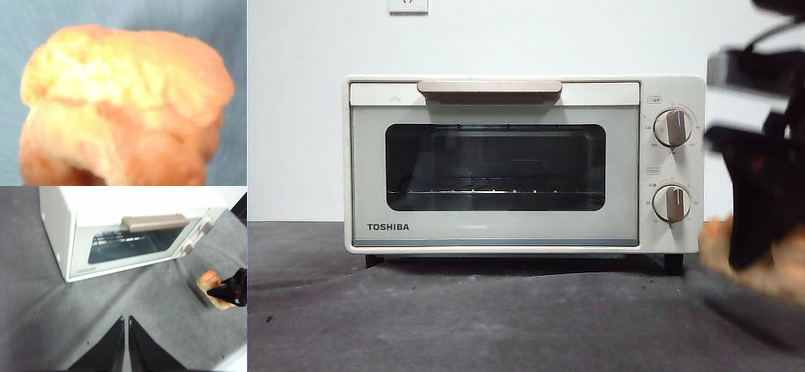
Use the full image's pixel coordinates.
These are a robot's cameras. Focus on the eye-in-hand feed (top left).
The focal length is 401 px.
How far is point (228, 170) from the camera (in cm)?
15.9
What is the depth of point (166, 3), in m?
0.172
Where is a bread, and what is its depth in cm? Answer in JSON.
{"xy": [121, 130], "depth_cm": 8.2}
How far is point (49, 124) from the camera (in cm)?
8.5
